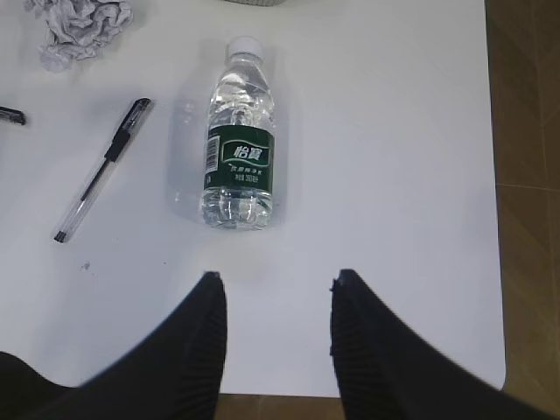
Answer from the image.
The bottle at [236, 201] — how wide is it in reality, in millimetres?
55 millimetres

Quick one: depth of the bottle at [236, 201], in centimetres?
35.2 centimetres

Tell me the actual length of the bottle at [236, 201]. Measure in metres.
0.178 metres

